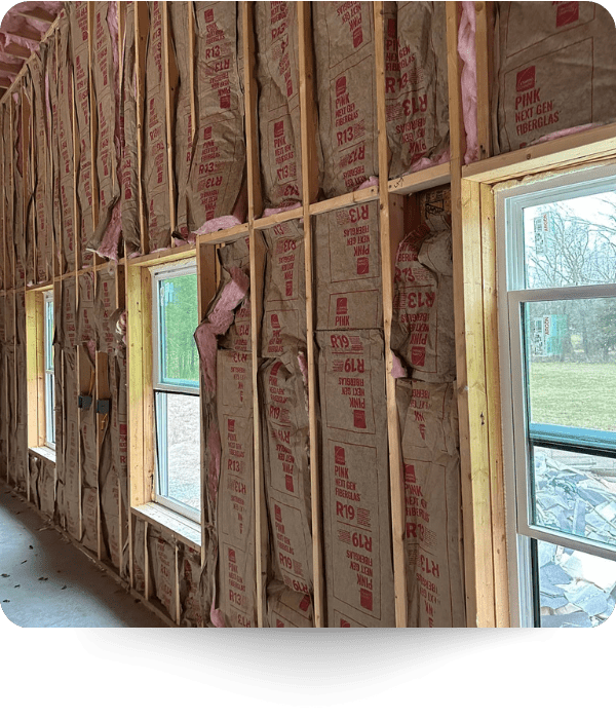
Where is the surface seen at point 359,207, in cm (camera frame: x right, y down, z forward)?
(19, -56, 201)

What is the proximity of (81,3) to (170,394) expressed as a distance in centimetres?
304

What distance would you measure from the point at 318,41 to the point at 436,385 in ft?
4.72

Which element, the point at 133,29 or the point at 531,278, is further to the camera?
the point at 133,29

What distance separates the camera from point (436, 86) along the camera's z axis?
1.73m

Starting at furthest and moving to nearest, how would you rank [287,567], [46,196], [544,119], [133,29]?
[46,196], [133,29], [287,567], [544,119]

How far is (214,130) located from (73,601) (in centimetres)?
296

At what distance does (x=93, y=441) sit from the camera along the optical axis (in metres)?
4.18

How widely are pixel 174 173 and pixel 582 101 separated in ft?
7.32

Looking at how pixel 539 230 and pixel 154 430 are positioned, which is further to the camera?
pixel 154 430

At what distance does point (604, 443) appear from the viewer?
1485 mm

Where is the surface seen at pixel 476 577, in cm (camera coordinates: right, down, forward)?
(50, 65, 162)

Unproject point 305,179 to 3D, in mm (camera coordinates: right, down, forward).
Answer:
(-10, -728, 2186)

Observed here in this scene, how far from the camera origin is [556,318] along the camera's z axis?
1562 mm

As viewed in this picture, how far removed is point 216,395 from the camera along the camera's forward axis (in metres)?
2.85

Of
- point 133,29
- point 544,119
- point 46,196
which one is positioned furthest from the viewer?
point 46,196

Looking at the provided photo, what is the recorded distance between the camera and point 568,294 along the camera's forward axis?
4.99ft

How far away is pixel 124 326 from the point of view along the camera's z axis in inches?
144

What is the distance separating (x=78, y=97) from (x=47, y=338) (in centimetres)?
263

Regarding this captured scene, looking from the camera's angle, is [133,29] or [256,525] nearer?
[256,525]

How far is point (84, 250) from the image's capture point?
169 inches

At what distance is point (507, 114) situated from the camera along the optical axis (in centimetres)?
153

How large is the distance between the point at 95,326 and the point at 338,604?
2.91m
